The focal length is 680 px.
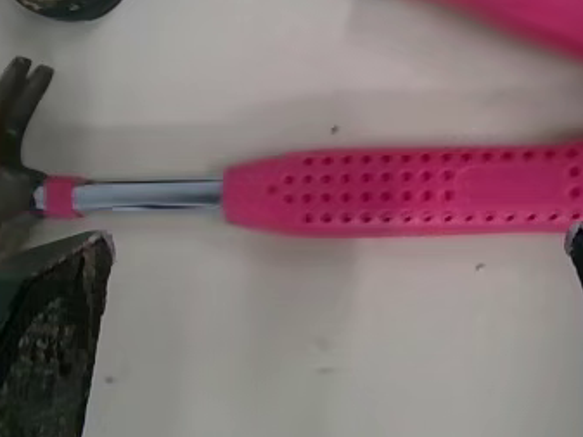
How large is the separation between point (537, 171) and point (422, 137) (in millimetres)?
28

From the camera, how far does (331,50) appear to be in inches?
6.45

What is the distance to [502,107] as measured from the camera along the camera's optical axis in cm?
15.6

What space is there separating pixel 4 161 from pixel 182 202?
0.05 meters

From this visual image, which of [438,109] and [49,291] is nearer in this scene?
[49,291]

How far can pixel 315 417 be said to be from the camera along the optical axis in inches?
6.51

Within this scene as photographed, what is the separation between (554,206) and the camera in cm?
14.4

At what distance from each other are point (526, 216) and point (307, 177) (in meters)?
0.05

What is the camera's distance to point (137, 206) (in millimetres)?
168

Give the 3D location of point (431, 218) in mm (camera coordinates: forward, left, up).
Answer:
(149, -31, 0)

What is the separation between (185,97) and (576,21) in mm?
92

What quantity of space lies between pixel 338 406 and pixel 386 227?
0.05 metres

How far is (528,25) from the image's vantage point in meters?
0.14

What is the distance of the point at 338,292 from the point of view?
6.45 inches

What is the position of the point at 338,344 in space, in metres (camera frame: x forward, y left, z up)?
(0.164, -0.011, -0.030)

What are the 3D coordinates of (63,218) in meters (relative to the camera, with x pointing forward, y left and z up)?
(0.172, 0.058, 0.000)

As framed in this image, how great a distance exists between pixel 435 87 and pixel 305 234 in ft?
0.15

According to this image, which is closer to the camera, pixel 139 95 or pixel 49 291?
pixel 49 291

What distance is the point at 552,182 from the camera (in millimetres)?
144

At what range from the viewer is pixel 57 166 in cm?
17.7

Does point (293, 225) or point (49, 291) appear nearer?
point (49, 291)
